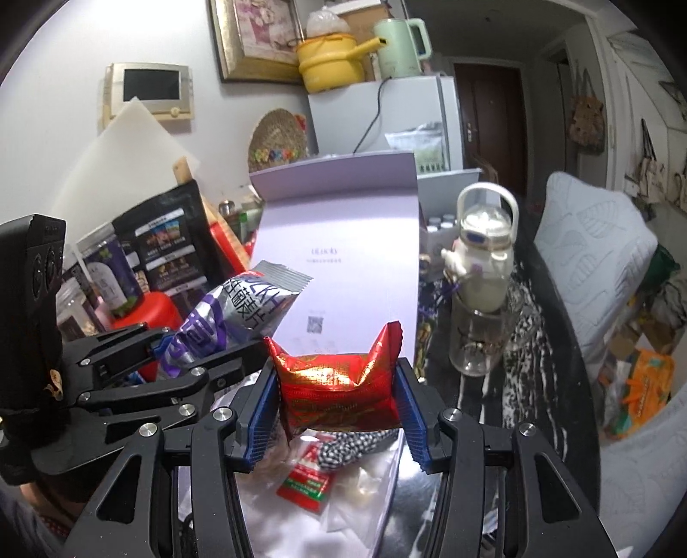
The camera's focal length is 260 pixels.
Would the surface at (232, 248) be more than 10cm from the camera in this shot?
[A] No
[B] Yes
[B] Yes
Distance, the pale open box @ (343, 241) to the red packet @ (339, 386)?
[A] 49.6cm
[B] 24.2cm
[B] 24.2cm
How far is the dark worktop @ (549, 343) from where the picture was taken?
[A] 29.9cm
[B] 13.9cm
[A] 29.9cm
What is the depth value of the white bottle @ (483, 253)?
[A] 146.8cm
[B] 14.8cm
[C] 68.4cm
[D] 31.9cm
[D] 31.9cm
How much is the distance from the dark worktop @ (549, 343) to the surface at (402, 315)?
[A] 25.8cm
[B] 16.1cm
[A] 25.8cm
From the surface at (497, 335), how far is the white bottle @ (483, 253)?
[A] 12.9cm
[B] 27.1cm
[A] 12.9cm
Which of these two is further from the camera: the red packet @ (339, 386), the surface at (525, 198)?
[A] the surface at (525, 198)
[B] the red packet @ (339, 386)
[A] the surface at (525, 198)
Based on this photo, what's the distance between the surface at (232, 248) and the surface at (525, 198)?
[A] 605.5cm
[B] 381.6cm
[B] 381.6cm
